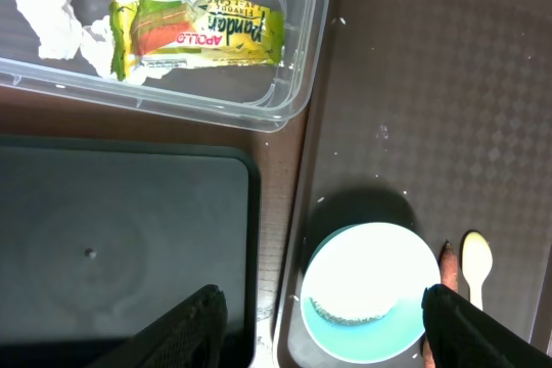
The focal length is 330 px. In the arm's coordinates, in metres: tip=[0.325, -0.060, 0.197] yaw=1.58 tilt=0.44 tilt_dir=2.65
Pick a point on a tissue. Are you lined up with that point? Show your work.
Tissue: at (58, 30)
Spot straight below the gripper: (270, 204)
Error right in the image ≈ -0.150 m
Error up in the image ≈ 0.129 m
Image right, in the arm's axes = (cos(yaw), sin(yaw)) = (cos(1.58), sin(1.58)) = (-0.009, 1.000)
Image up, in the arm's axes = (-sin(yaw), cos(yaw)) = (-1.000, -0.009)
Move = error right × image right + error up × image up = -0.150 × (-0.009, 1.000) + 0.129 × (-1.000, -0.009) = (-0.128, -0.151) m
Goal = tip + move = (0.325, -0.060) + (-0.128, -0.151) = (0.197, -0.211) m
Distance to move = √((-0.128)² + (-0.151)²) = 0.198 m
Lined up (within 0.02 m)? 0.198 ≥ 0.02, so no
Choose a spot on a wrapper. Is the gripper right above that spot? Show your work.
Wrapper: at (197, 30)
Spot straight below the gripper: (270, 204)
Error right in the image ≈ -0.056 m
Error up in the image ≈ 0.136 m
Image right, in the arm's axes = (cos(yaw), sin(yaw)) = (cos(1.58), sin(1.58)) = (-0.009, 1.000)
Image up, in the arm's axes = (-sin(yaw), cos(yaw)) = (-1.000, -0.009)
Move = error right × image right + error up × image up = -0.056 × (-0.009, 1.000) + 0.136 × (-1.000, -0.009) = (-0.135, -0.057) m
Goal = tip + move = (0.325, -0.060) + (-0.135, -0.057) = (0.190, -0.117) m
Distance to move = √((-0.135)² + (-0.057)²) = 0.147 m
Lined up (within 0.02 m)? 0.147 ≥ 0.02, so no
